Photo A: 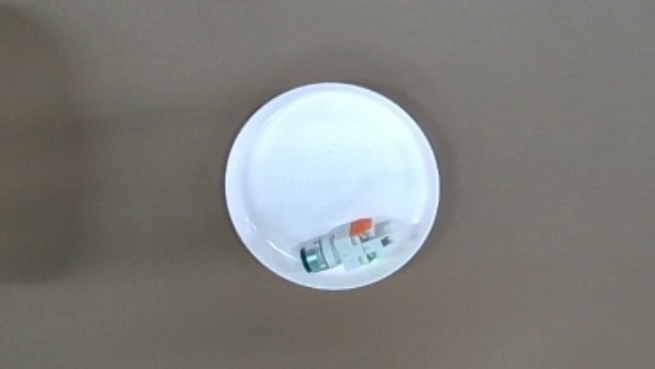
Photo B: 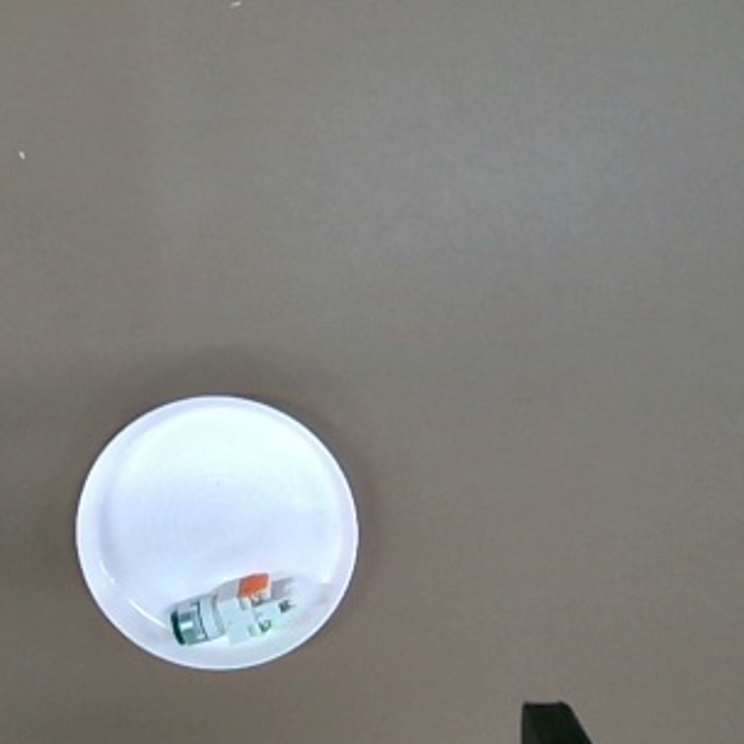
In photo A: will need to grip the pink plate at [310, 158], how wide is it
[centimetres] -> 18.4 centimetres
